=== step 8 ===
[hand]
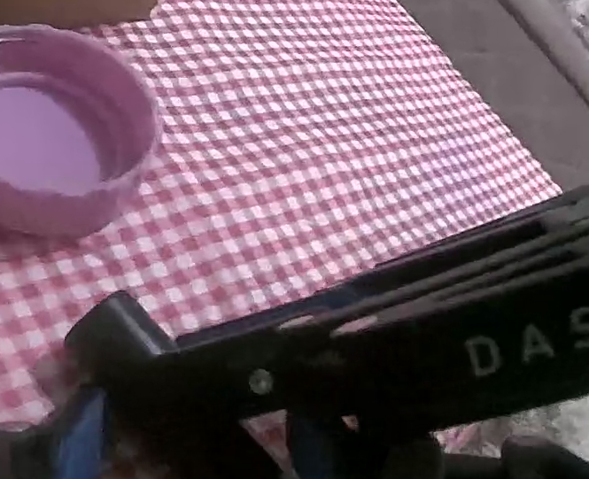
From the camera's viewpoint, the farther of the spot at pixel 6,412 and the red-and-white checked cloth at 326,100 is the red-and-white checked cloth at 326,100.
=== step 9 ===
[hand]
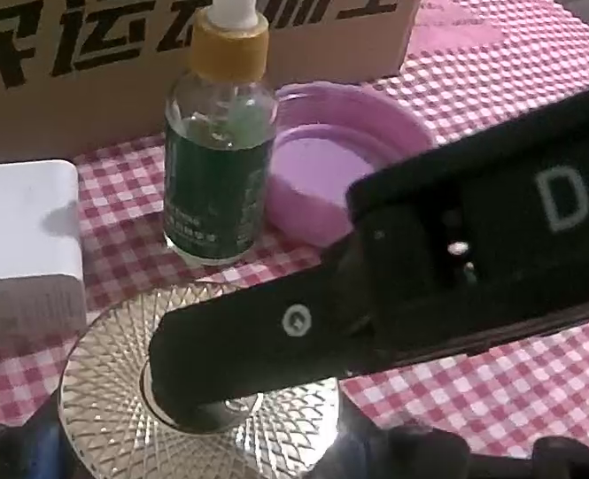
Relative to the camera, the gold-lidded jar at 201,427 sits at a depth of 126 mm.
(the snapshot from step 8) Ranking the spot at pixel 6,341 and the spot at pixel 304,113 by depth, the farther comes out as the spot at pixel 304,113.
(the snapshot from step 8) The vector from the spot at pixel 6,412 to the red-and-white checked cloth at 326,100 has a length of 202 mm.
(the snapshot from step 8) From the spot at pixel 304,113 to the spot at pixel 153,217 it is 103 mm.
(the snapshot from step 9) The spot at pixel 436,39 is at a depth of 349 mm.
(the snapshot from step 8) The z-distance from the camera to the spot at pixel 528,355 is 98 mm.
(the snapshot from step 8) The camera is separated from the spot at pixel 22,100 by 203 mm.
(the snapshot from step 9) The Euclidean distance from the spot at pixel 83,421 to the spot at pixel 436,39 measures 295 mm.
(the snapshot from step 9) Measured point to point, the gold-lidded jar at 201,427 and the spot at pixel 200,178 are 82 mm apart.
